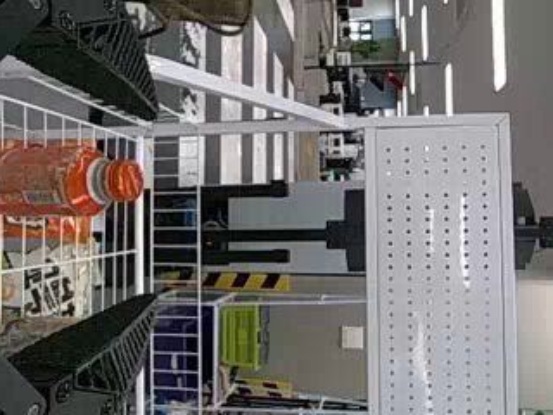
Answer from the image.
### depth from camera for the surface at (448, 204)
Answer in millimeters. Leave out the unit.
484

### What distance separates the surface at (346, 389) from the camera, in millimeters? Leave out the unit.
2081

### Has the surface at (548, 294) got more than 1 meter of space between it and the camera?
Yes

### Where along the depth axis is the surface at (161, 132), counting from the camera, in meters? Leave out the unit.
0.575

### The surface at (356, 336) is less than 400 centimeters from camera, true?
Yes

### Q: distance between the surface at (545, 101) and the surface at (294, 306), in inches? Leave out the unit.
104.0

